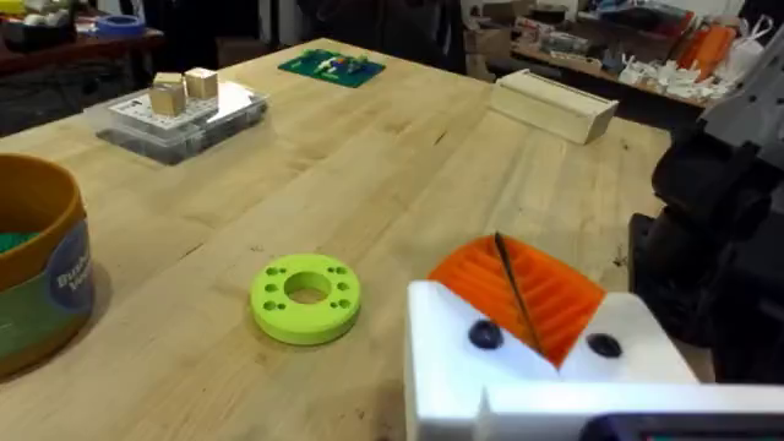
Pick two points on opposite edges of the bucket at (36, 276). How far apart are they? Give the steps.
Real size ≈ 13.5 cm
Edges: (47, 162), (47, 357)
Apparent size = 357 - 162 = 195 px
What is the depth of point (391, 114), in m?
0.72
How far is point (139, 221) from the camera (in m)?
0.43
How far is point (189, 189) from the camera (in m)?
0.48
